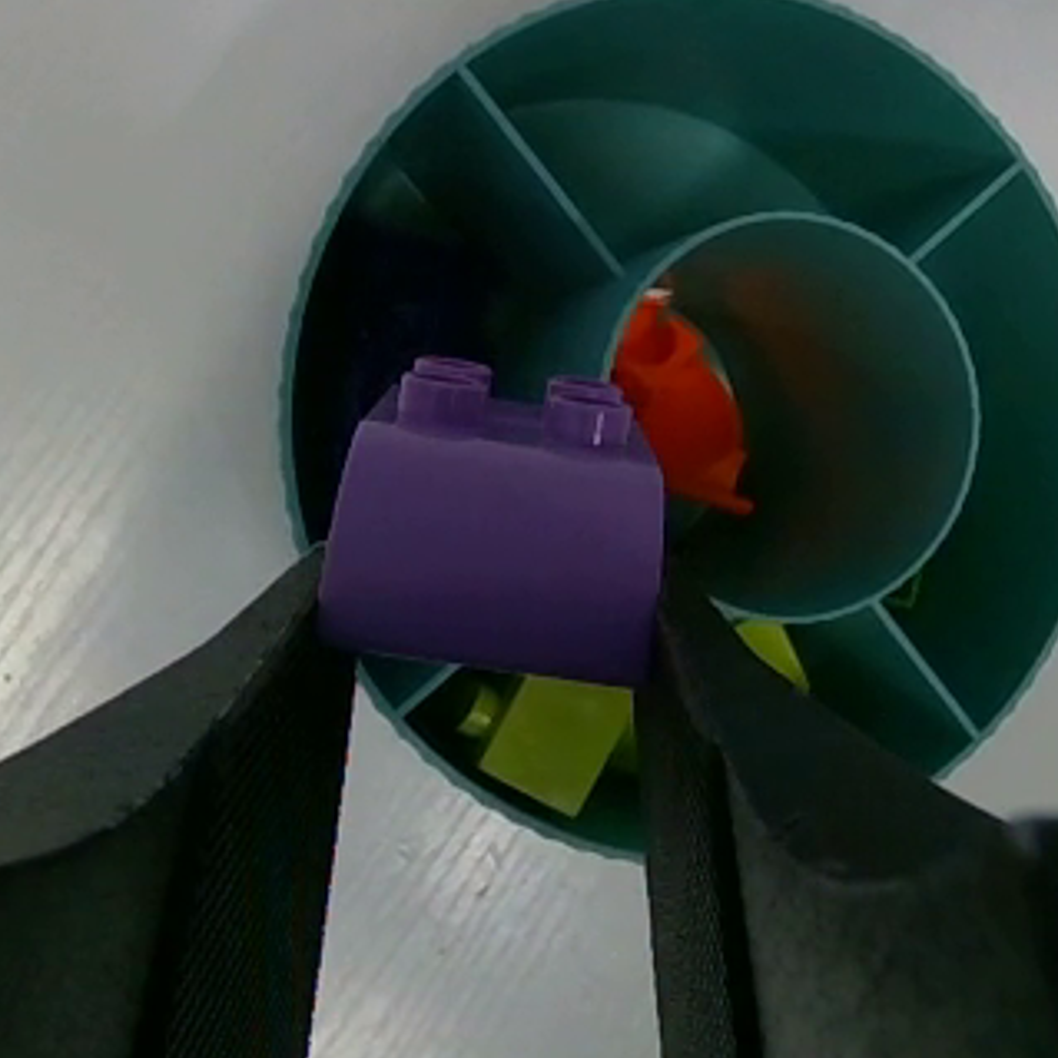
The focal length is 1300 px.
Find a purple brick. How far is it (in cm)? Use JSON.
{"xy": [495, 532], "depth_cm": 12.9}
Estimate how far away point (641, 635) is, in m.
0.12
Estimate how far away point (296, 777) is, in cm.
10.8
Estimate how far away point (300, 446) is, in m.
0.21
